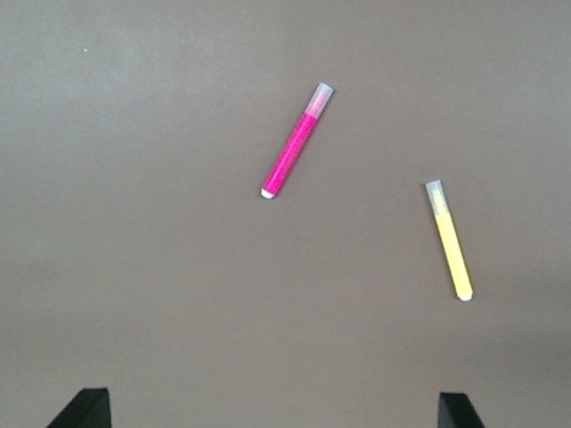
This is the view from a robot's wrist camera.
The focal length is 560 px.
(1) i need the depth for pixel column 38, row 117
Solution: ~0.616 m
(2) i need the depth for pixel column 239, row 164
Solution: ~0.598 m
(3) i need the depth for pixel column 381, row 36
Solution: ~0.565 m
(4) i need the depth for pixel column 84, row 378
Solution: ~0.647 m
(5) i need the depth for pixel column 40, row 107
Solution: ~0.614 m
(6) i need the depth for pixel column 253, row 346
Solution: ~0.621 m
